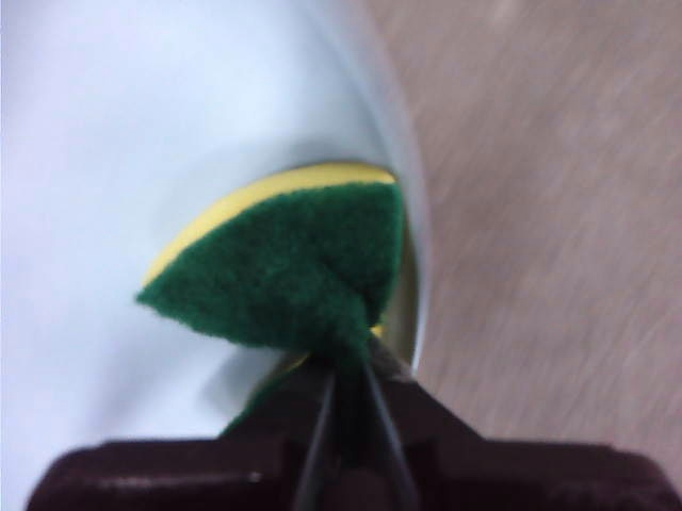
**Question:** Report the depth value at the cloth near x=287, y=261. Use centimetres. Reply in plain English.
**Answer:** The depth of the cloth near x=287, y=261 is 13.9 centimetres.

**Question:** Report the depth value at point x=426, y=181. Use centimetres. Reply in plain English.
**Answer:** The depth of point x=426, y=181 is 26.2 centimetres.

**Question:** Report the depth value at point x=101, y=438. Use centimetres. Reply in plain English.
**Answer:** The depth of point x=101, y=438 is 20.8 centimetres.

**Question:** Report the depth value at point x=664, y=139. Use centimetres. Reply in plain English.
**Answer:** The depth of point x=664, y=139 is 30.3 centimetres.

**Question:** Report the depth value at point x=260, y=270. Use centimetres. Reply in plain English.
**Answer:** The depth of point x=260, y=270 is 14.0 centimetres.

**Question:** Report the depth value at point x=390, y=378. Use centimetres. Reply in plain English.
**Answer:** The depth of point x=390, y=378 is 10.3 centimetres.

